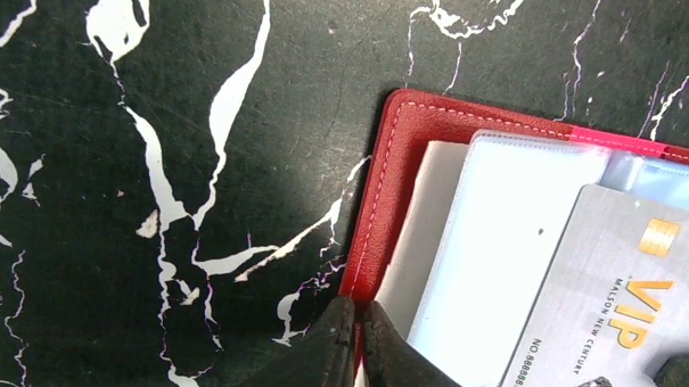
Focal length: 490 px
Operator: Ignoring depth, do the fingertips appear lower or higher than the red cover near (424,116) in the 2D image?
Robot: Lower.
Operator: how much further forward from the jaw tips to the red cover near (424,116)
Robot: Around 1.1 in.
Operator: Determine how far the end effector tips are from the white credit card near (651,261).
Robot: Around 3.7 in.
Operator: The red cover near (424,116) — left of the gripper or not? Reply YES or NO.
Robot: NO.
